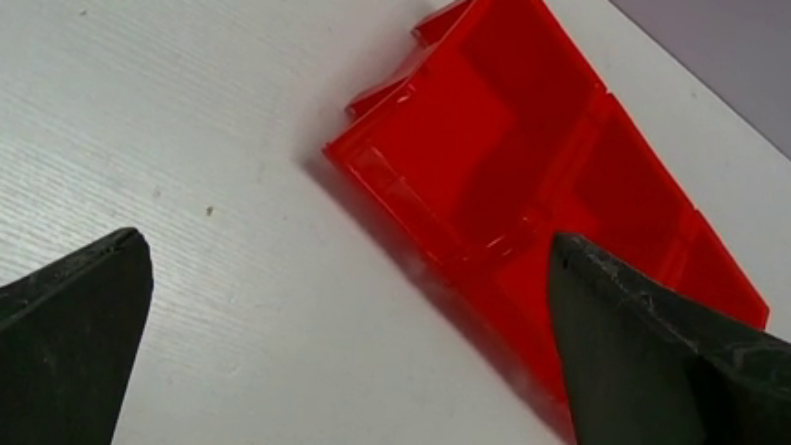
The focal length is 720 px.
> How far forward must the end effector still travel before its fingertips draw even with the red tray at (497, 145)?
Approx. 274 mm.
> do i go right to grab the red tray?
yes
